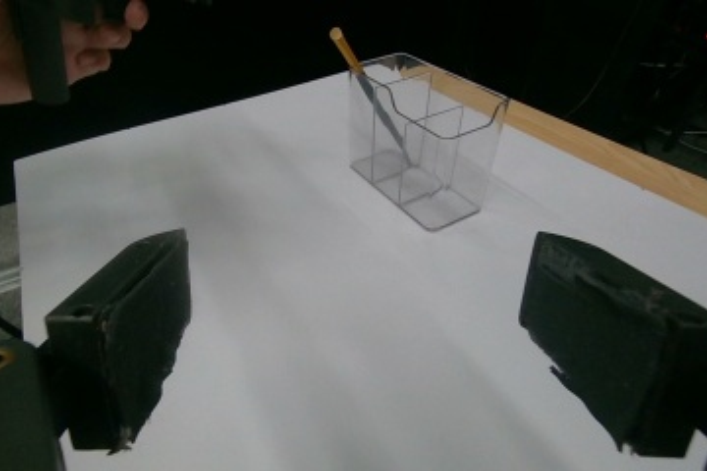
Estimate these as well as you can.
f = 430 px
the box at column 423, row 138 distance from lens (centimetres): 31.1
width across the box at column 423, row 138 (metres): 0.135
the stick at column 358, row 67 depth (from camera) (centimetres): 36.7
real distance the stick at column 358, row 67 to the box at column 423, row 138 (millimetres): 101
